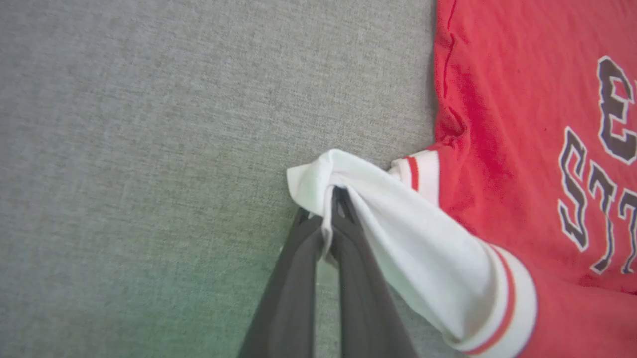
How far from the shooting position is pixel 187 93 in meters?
0.100

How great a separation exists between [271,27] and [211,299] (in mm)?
120

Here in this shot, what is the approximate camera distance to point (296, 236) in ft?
0.239

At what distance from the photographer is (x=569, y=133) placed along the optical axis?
141 millimetres

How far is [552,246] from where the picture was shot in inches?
4.74

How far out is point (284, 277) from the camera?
0.061m

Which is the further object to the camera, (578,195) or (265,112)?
(578,195)

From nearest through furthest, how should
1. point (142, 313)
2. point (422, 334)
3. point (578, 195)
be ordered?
point (142, 313) → point (422, 334) → point (578, 195)

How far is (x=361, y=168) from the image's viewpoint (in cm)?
9.3

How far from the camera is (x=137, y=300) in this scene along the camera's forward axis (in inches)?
3.44

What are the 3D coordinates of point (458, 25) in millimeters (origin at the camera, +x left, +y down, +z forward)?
(-80, -82, 134)

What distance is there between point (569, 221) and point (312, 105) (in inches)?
6.04

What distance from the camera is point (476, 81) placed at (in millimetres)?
125

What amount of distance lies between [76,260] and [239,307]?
6.2 centimetres

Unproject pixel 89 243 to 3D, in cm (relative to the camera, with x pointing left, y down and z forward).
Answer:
(8.4, 2.7, 8.6)

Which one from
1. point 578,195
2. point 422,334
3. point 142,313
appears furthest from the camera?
point 578,195

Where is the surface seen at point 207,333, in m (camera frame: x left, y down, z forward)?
(0.043, 0.063, 0.092)

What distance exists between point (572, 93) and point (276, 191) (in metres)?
0.197

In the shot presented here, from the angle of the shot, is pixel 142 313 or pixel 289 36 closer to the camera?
pixel 142 313

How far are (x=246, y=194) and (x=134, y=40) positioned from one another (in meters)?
0.080

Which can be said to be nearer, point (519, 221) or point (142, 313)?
point (142, 313)

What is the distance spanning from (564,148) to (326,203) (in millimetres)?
156

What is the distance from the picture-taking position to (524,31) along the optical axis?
0.147 metres
